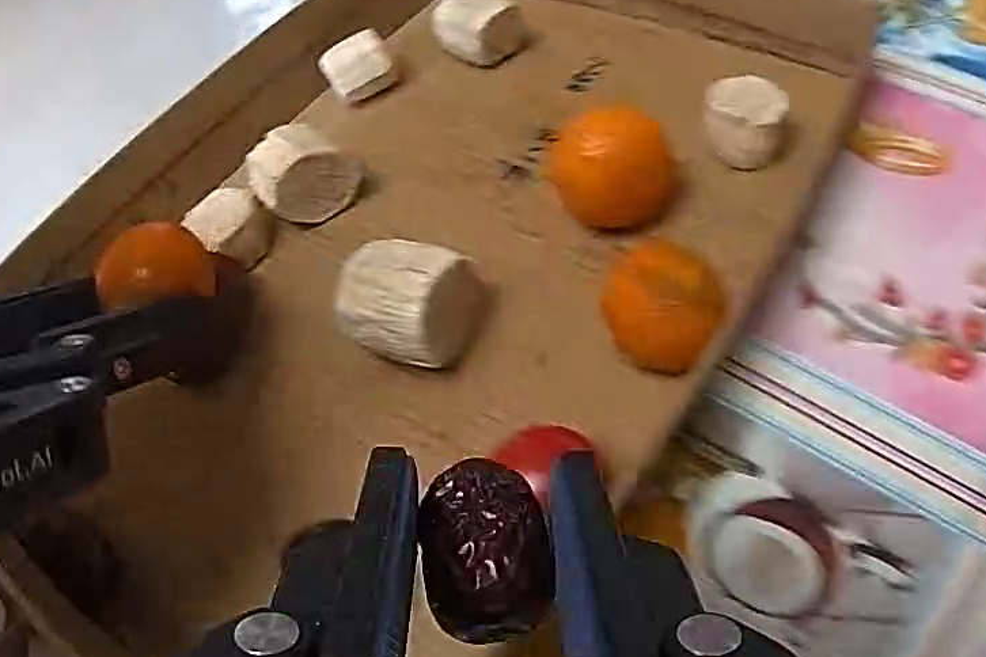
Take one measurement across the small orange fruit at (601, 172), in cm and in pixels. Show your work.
Real size ~ 3.5 cm
Opposite edges: (556, 188), (670, 150)
Size in pixels = sqrt((670 - 556)**2 + (188 - 150)**2) = 120 px
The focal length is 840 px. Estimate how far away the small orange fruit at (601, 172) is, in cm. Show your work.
Distance from the camera = focal length * real size / size in pixels = 840 * 3.5 / 120 = 24.5 cm
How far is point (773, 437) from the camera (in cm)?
19.7
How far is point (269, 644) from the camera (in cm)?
7.7
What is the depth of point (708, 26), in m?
0.304
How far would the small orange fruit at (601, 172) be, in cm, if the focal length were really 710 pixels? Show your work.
Distance from the camera = focal length * real size / size in pixels = 710 * 3.5 / 120 = 20.7 cm
